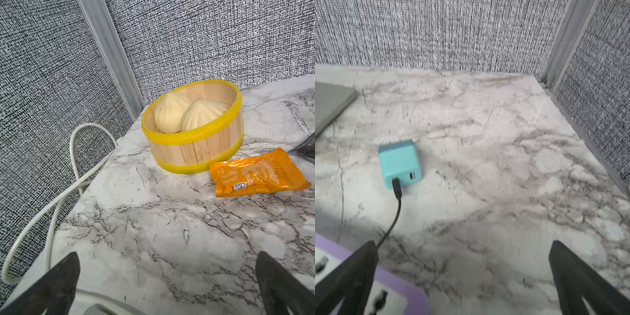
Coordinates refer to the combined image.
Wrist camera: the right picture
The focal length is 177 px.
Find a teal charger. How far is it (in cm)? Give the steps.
Position in the image: (400, 164)
Edge pixels: (394, 143), (405, 185)
Span in the image = √((405 - 394)² + (185 - 143)²) = 43 px
True span ≈ 4.7 cm
Depth = focal length · true span / span in the image = 177 · 4.7 / 43 = 19.3 cm
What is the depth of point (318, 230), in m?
0.164
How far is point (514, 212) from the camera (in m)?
0.194
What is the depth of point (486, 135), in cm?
27.4
